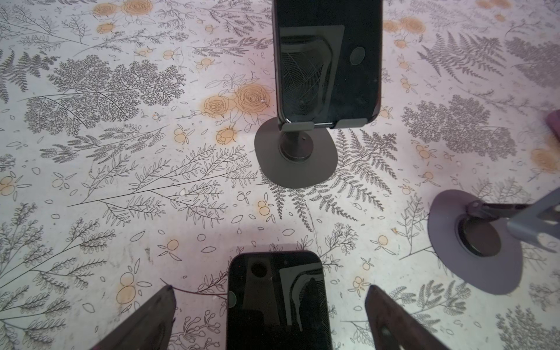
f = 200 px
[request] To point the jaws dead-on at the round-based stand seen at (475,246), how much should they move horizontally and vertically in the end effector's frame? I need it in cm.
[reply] It's 16.7 centimeters to the right and 2.9 centimeters down in the gripper's frame.
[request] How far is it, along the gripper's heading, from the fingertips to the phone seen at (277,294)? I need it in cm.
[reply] Approx. 2.9 centimeters.
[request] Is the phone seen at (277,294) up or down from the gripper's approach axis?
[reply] In gripper coordinates, the vertical direction toward the phone seen at (277,294) is down.
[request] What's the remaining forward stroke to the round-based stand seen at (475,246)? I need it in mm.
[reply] About 59 millimeters along the axis.
